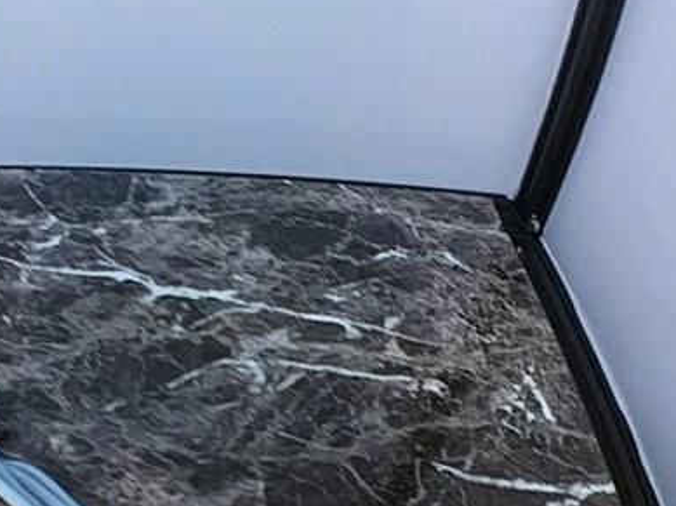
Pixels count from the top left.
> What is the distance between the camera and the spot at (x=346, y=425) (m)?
0.325 m, roughly.
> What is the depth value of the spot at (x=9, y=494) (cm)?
Estimated at 21.5 cm.
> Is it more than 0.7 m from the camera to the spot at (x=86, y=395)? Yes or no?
No.
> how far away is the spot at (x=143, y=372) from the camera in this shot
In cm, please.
It's about 32.6 cm away.
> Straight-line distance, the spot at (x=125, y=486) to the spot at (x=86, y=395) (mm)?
Close to 63 mm.
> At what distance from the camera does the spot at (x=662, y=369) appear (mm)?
The spot at (x=662, y=369) sits about 391 mm away.
